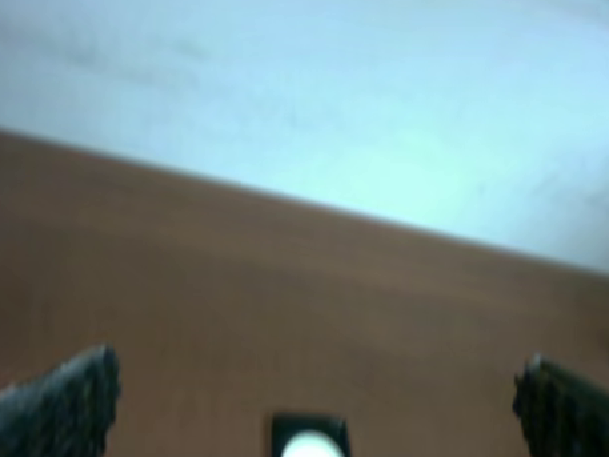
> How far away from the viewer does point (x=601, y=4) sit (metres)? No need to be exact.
Around 0.49 metres.
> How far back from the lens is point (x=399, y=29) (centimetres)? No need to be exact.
Its depth is about 50 centimetres.
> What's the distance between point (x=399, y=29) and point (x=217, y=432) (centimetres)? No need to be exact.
That's roughly 46 centimetres.
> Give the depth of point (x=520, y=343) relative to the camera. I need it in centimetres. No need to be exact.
The camera is 55 centimetres from point (x=520, y=343).
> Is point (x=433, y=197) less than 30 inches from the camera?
yes
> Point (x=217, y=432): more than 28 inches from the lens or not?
no
